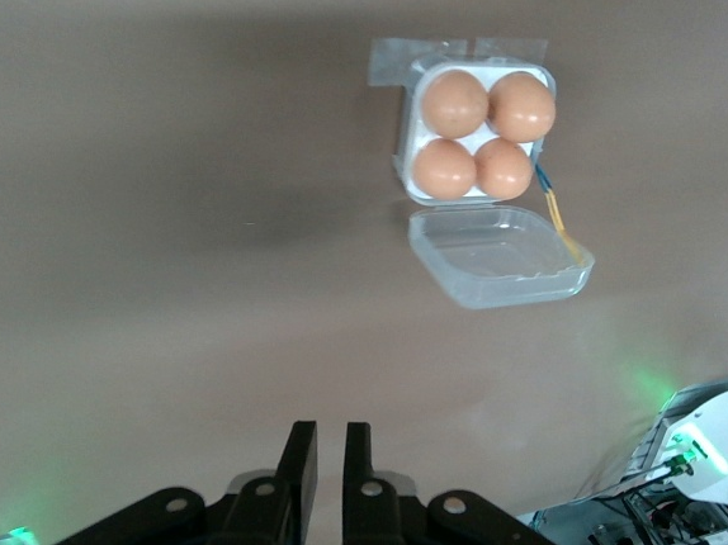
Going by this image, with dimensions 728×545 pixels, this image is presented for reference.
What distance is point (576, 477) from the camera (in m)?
0.799

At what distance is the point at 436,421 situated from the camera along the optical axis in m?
0.593

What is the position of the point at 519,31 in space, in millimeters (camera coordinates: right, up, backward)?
(110, 171, -343)

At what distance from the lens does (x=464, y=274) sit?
0.950 feet

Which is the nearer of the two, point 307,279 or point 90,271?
point 90,271

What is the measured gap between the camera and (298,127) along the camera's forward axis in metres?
0.341

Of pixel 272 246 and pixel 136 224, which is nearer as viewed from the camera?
pixel 136 224

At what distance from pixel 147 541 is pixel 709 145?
1.763ft

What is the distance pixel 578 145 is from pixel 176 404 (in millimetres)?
428

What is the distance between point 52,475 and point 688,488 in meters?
0.895

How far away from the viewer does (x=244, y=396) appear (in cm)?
47.7

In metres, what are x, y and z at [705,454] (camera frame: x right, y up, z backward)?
(0.518, -0.276, -0.742)

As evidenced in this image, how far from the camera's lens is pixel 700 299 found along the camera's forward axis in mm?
597

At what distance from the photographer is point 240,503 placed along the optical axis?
0.369ft

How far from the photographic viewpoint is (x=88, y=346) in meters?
0.396

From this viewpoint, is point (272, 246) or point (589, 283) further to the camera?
point (589, 283)

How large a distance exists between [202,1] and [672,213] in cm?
46.9
